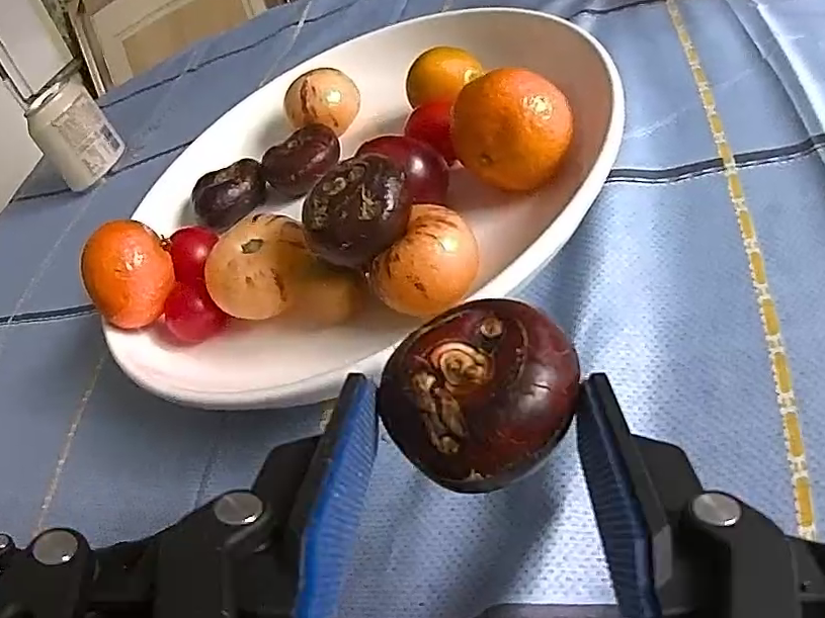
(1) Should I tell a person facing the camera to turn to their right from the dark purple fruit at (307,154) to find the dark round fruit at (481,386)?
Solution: No
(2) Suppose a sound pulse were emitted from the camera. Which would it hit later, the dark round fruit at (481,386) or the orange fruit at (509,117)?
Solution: The orange fruit
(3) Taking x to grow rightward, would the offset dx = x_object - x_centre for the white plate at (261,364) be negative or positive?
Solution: Negative
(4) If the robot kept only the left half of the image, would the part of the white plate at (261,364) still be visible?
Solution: Yes
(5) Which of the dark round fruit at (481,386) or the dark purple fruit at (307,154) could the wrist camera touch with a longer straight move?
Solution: The dark purple fruit
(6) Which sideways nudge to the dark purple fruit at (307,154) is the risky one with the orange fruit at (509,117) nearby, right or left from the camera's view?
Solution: Right
